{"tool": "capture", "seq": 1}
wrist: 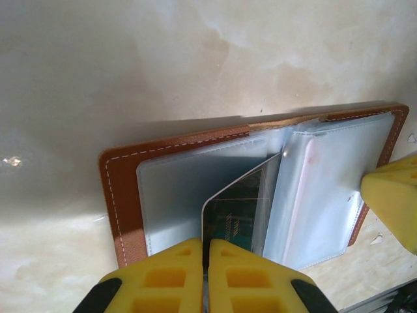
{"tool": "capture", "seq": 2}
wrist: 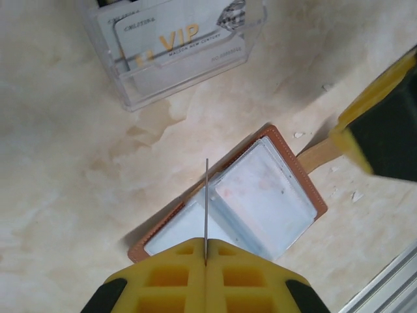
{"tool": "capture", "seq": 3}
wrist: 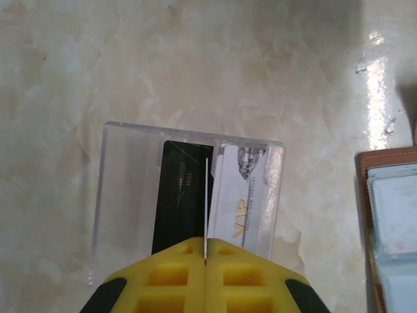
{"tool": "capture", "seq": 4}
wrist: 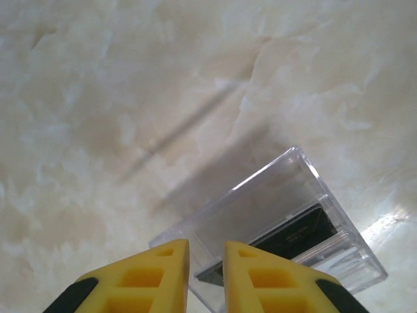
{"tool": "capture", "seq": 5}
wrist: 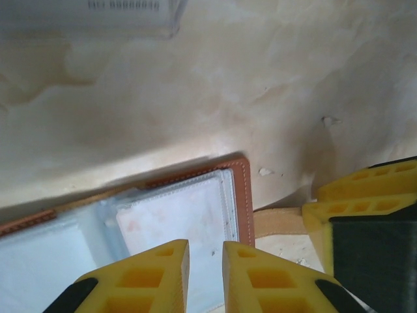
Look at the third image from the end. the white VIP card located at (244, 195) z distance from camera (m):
0.175
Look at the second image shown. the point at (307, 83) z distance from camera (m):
0.226
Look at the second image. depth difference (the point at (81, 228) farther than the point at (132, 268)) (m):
0.122
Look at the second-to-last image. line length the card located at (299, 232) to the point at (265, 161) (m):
0.060
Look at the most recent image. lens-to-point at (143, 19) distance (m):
0.106
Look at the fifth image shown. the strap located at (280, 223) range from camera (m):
0.175
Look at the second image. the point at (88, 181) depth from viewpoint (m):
0.187
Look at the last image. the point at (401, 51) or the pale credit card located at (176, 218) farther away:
point at (401, 51)
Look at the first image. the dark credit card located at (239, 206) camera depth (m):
0.107
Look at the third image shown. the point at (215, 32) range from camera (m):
0.205
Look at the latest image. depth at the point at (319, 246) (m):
0.138
